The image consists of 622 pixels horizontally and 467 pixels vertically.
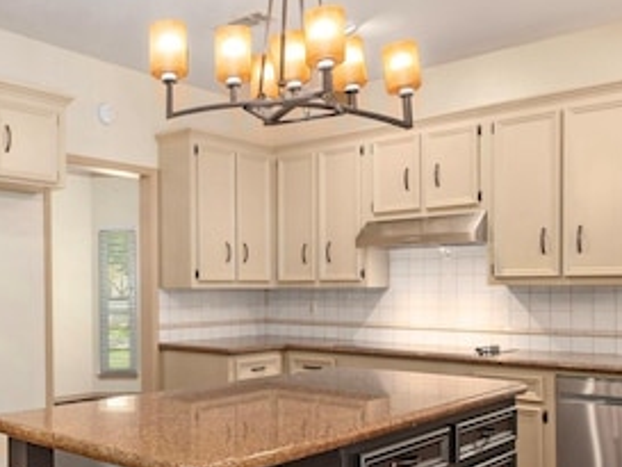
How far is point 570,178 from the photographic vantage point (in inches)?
167

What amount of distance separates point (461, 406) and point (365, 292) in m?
2.96

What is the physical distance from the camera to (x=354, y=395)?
2434 millimetres

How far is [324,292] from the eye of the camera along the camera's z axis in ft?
18.0

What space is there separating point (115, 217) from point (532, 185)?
5014 millimetres

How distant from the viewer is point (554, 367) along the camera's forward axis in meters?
3.87

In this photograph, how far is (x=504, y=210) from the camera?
14.5ft

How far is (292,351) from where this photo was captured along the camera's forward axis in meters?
4.89

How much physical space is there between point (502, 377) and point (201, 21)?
8.44ft

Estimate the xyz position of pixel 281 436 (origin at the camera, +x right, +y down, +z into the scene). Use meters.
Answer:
(-0.08, 0.50, 1.72)

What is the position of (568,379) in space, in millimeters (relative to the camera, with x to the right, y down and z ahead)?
(1249, 752, 3841)

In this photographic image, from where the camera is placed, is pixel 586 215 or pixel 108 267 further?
pixel 108 267

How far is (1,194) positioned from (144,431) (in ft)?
8.33

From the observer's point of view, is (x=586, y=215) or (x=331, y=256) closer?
(x=586, y=215)

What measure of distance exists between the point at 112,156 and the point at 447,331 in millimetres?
2525

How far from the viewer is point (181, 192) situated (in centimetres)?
482

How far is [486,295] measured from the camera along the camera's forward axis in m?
4.78

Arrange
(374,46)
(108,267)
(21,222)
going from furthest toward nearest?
(108,267) → (374,46) → (21,222)

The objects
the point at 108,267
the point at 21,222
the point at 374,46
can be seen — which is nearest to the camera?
the point at 21,222

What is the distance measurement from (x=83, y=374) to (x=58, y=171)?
4.47m

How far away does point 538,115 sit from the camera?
435cm

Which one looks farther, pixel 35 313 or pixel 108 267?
pixel 108 267

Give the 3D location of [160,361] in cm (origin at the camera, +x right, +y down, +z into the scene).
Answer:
(-107, 91, 481)
